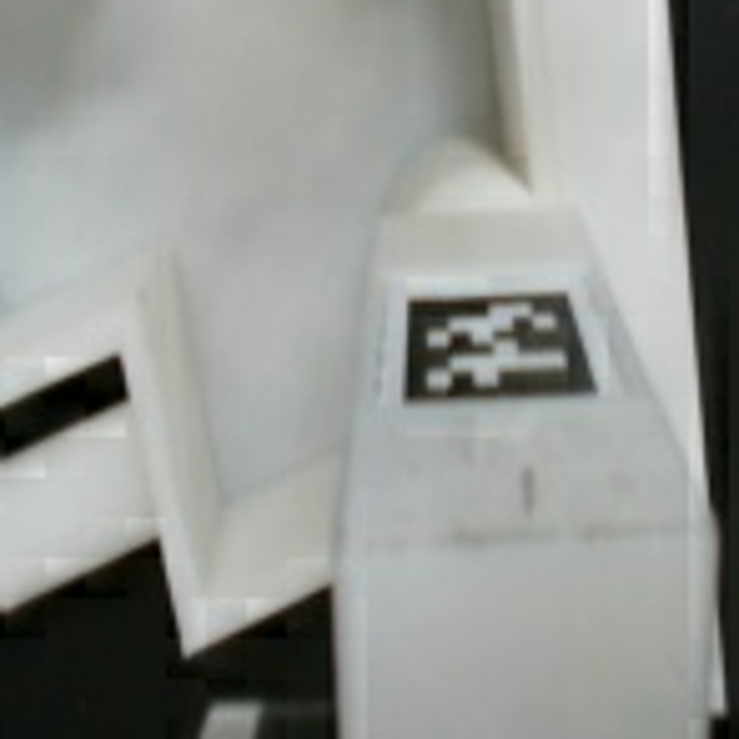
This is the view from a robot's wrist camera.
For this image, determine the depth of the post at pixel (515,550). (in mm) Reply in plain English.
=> That's 62 mm.
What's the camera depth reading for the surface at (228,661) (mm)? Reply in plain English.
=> It's 169 mm away.
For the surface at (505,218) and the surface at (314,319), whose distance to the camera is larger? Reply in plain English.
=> I think the surface at (314,319).
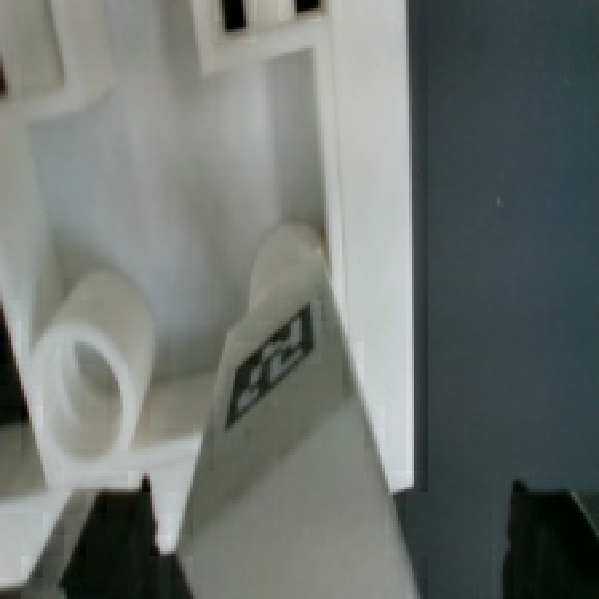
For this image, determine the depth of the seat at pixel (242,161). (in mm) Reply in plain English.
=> That's 150 mm.
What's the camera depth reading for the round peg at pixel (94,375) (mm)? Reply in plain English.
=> It's 162 mm away.
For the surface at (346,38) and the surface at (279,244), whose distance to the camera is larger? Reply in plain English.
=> I think the surface at (279,244).
